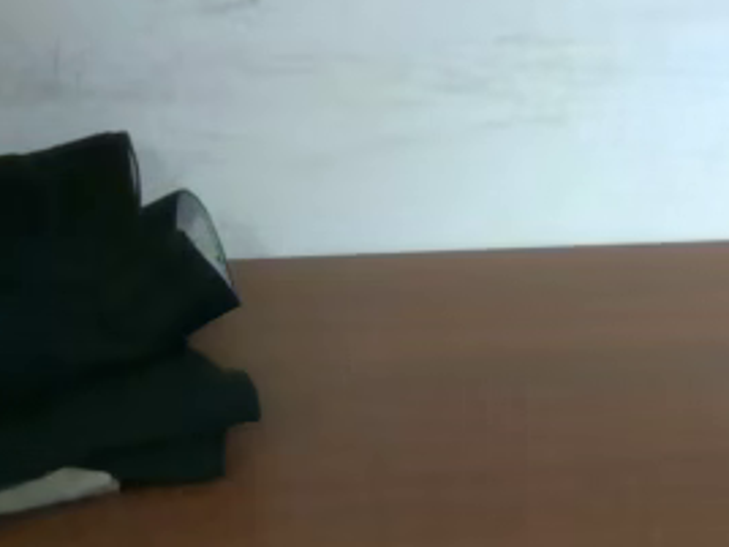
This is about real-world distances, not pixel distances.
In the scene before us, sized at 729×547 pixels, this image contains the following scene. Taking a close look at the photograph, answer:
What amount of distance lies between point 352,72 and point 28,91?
0.206 m

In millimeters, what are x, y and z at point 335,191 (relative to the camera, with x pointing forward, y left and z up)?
(621, 19, 55)

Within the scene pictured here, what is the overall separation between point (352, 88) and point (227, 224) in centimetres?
12.8

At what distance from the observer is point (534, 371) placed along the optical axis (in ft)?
1.595

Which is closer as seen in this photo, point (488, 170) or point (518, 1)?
point (518, 1)

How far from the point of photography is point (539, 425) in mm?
438

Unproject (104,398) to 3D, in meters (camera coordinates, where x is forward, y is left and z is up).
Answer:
(0.385, 0.112, -0.055)

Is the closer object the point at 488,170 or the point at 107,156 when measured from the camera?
the point at 107,156

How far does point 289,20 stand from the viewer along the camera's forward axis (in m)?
0.574

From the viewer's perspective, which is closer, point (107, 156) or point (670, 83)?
point (107, 156)

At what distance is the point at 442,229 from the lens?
2.088 feet

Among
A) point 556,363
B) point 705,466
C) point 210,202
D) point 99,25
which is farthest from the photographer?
point 210,202

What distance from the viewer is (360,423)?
44.5cm

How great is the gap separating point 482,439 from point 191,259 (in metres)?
0.165

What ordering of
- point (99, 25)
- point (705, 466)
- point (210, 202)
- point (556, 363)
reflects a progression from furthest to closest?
point (210, 202) > point (99, 25) > point (556, 363) > point (705, 466)

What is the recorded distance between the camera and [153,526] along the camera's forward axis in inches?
14.82

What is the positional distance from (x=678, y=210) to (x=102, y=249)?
1.353ft

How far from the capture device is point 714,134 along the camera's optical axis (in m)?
0.618

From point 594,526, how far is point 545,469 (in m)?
0.043

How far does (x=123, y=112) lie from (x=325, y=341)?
0.678ft

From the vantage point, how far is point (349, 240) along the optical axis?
635 millimetres

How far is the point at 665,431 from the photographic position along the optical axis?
1.413 ft

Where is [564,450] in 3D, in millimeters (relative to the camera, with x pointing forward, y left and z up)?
(421, -98, -86)
